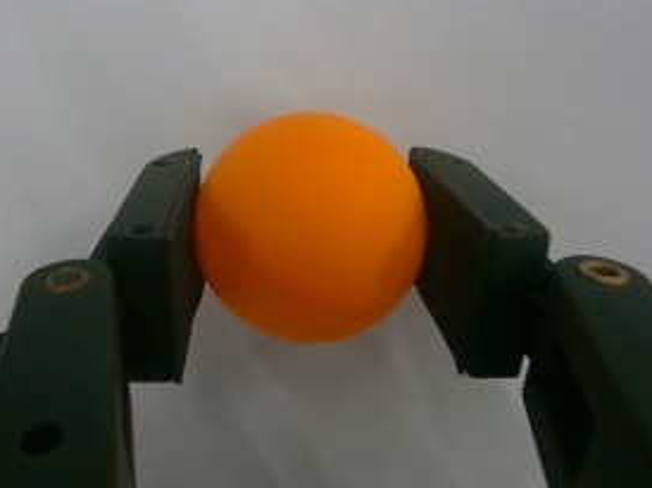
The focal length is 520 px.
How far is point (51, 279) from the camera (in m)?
0.073
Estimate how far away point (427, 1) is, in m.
0.115
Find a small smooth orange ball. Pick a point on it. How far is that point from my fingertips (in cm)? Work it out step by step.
Where the fingertips would meet: at (308, 242), depth ≈ 11.2 cm
Small smooth orange ball: at (308, 210), depth ≈ 8.5 cm
Forward = object depth - fingertip depth = 8.5 - 11.2 = -2.7 cm
Right of the fingertips ≈ -0.2 cm
Down from the fingertips ≈ -0.7 cm
Distance = √(forward² + right² + down²) = √((-2.7)² + (-0.2)² + (-0.7)²) = 2.8 cm
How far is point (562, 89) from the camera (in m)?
0.113
